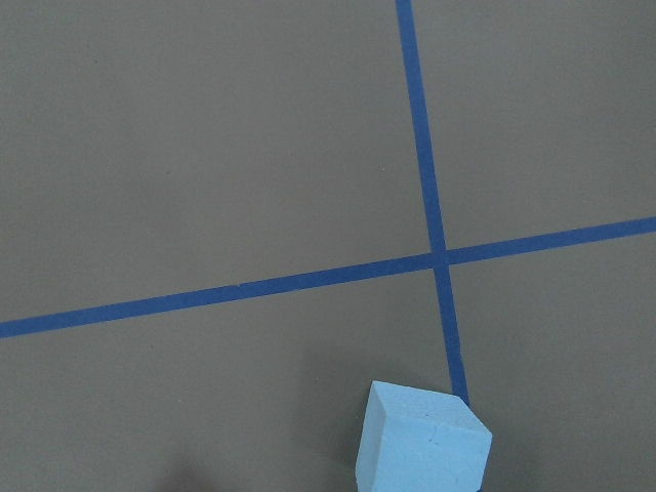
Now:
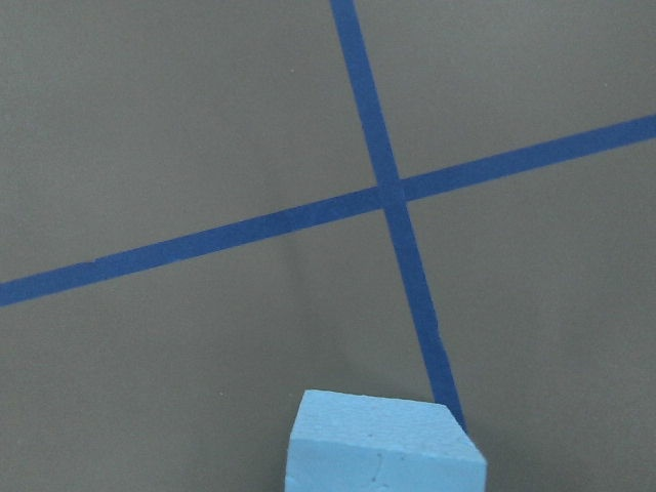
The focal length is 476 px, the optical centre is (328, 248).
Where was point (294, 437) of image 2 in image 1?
[388, 413]
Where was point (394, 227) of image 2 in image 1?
[439, 280]
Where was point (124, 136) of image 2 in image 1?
[264, 203]
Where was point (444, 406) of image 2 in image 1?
[458, 397]
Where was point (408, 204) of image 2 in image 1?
[450, 267]
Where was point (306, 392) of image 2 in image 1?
[374, 382]
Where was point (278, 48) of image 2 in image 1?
[374, 152]
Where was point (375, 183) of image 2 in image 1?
[429, 251]
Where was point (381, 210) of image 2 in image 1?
[432, 269]
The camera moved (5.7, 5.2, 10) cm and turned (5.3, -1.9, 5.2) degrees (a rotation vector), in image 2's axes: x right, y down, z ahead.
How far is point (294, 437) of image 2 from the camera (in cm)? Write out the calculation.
Match in image 1: (388, 413)
Lens distortion: small
With the camera's turn undone = (388, 413) rotated by (-5.3, 1.9, -5.2) degrees = (424, 458)
Parallax in x = 424 - 294 = 130 px
Pixels from centre = 424 - 328 = 96 px
Depth = (focal length * move right - pixels from centre * move ahead) / parallax = (476 * 5.7 - 96 * 10) / 130 = (2713.2 - 960) / 130 = 1753.2 / 130 = 13.5 cm
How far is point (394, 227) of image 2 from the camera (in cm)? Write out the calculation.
Match in image 1: (439, 280)
Lens distortion: small
With the camera's turn undone = (439, 280) rotated by (-5.3, 1.9, -5.2) degrees = (461, 314)
Parallax in y = 314 - 227 = 87 px
Pixels from centre = 314 - 248 = 66 px
Depth = (focal length * move down - pixels from centre * move ahead) / parallax = (476 * 5.2 - 66 * 10) / 87 = (2475.2 - 660) / 87 = 1815.2 / 87 = 20.9 cm
